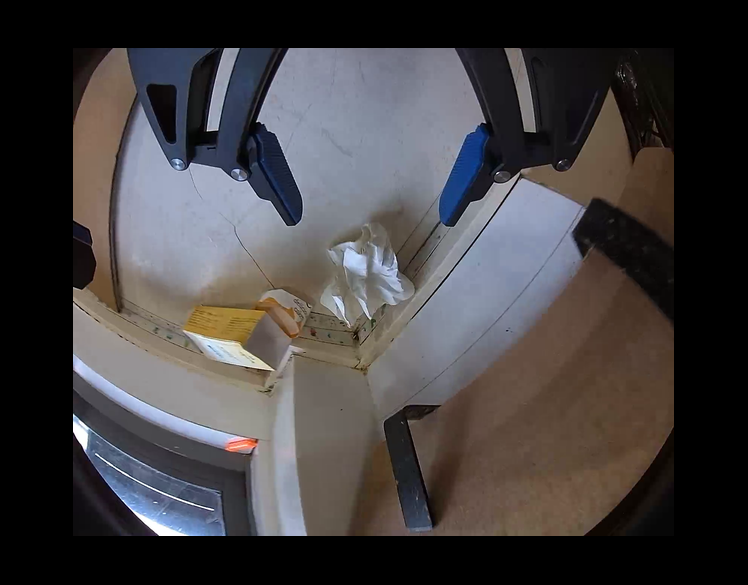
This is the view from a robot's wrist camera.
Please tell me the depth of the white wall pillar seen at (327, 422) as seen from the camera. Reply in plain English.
Along the camera's viewing axis, the white wall pillar seen at (327, 422) is 18.3 centimeters out.
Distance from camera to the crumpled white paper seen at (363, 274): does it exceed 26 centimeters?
no
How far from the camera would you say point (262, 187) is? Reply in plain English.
Seen from the camera, point (262, 187) lies at a depth of 7.8 centimeters.
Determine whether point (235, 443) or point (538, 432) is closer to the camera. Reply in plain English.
Of point (235, 443) and point (538, 432), the one in front from the camera's view is point (538, 432).
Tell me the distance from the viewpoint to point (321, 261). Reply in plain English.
Measured from the camera, point (321, 261) is 21.7 centimeters away.
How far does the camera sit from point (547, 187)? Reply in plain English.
The distance from the camera to point (547, 187) comes out to 13.2 centimeters.
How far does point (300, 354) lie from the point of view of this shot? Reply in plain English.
The estimated depth of point (300, 354) from the camera is 22.8 centimeters.
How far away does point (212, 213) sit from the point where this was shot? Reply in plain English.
Point (212, 213) is at a depth of 16.3 centimeters.
